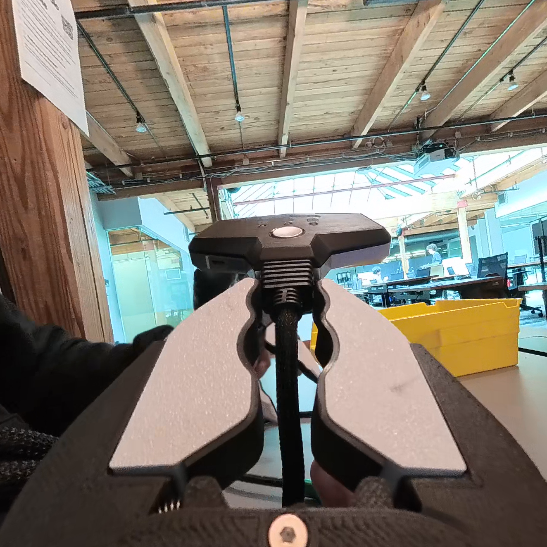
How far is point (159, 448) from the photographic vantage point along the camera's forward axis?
2.52 inches

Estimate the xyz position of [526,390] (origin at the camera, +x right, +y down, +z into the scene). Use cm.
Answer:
(31.3, 14.7, 38.3)

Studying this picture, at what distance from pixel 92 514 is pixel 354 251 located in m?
0.133

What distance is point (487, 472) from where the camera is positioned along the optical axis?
57mm

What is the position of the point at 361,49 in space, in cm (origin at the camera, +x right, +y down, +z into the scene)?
(98.6, -241.2, 389.6)

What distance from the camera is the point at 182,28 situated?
131.90 inches

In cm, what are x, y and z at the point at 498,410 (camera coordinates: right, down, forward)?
(24.8, 15.4, 34.1)

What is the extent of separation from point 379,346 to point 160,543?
66 mm

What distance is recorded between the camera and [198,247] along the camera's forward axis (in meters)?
0.165

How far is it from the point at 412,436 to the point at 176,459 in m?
0.048

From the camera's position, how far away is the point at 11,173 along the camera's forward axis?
88.8 cm

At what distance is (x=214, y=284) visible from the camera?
333mm

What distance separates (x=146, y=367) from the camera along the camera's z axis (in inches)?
3.34

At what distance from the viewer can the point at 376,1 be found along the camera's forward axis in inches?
108.35

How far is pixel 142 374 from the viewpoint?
0.272ft
